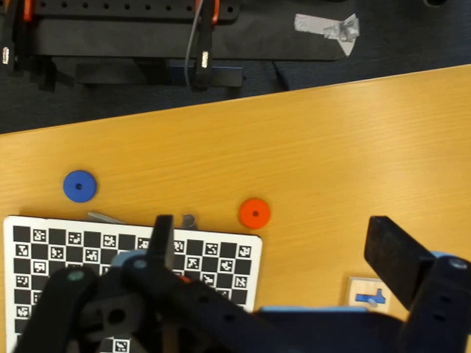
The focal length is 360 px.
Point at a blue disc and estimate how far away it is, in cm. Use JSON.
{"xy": [78, 184], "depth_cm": 42.4}
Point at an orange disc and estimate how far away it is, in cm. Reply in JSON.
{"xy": [255, 209], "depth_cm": 43.4}
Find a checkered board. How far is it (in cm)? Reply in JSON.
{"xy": [48, 244], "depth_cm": 42.1}
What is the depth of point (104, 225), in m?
0.42
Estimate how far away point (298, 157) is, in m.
0.44
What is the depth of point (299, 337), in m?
0.09
